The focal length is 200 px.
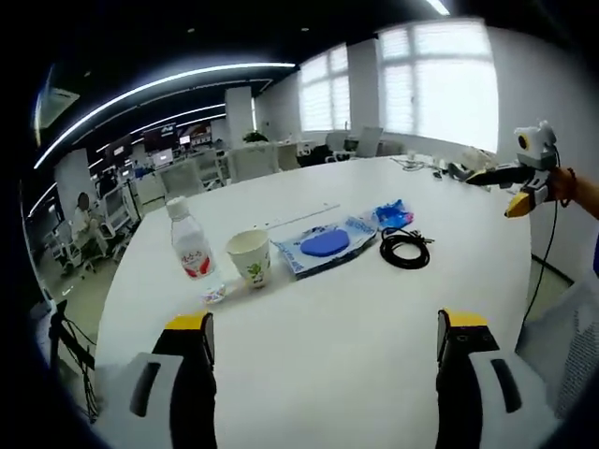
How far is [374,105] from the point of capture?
8.125ft

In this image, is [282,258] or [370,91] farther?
[370,91]

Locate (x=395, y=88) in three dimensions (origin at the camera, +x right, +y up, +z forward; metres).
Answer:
(1.045, 1.973, 2.080)

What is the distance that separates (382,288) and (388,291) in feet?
0.041

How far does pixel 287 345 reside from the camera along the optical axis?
0.226 metres

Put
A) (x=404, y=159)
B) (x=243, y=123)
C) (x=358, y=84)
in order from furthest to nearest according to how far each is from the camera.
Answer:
(x=243, y=123) > (x=358, y=84) > (x=404, y=159)

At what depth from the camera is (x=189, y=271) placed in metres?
0.242

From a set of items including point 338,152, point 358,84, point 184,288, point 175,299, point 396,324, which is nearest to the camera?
point 396,324

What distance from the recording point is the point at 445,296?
0.881 ft

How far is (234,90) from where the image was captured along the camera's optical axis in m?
4.169

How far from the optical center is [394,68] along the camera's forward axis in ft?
6.305

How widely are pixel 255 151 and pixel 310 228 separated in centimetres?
167.7

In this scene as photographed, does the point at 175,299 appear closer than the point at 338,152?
Yes

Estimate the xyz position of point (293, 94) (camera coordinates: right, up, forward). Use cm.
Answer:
(-66.0, 337.3, 405.7)

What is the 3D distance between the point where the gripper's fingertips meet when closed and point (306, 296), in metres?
0.188

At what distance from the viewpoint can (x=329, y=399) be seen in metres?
0.158

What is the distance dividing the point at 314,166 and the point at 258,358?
1102 mm

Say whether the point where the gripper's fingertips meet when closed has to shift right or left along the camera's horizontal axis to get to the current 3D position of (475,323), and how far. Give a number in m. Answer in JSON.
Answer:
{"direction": "right", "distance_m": 0.082}

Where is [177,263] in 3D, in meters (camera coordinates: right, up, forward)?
(-0.341, -0.078, 0.380)

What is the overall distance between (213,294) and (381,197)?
58.6 centimetres

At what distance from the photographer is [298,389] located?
0.171m

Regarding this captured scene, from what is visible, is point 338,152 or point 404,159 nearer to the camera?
point 404,159

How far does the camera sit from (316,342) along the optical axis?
0.229m

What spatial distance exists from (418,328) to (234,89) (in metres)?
6.253

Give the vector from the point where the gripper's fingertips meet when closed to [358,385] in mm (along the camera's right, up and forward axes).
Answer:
(47, -125, 47)

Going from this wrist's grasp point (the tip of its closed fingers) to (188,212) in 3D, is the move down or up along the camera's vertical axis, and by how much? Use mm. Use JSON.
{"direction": "up", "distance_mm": 76}

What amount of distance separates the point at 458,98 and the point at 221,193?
253.3cm
